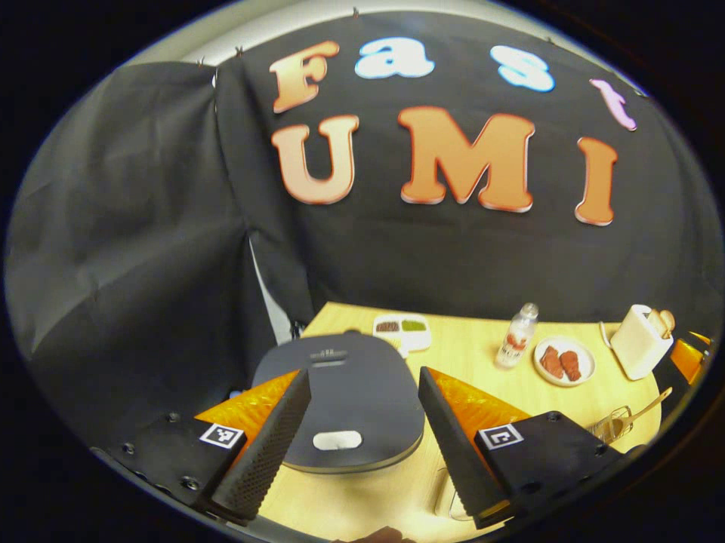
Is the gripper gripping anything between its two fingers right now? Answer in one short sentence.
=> No, the fingers are open and nothing is held between them.
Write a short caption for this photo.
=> Gripper above a table beneath Fast UMI letters
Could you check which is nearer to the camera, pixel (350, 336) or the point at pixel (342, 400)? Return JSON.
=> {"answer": "point at pixel (342, 400)"}
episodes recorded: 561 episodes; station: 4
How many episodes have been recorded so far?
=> 561 episodes
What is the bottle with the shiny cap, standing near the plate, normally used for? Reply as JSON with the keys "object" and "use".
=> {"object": "bottle", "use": "holding and dispensing its contents, such as a seasoning or a drink"}
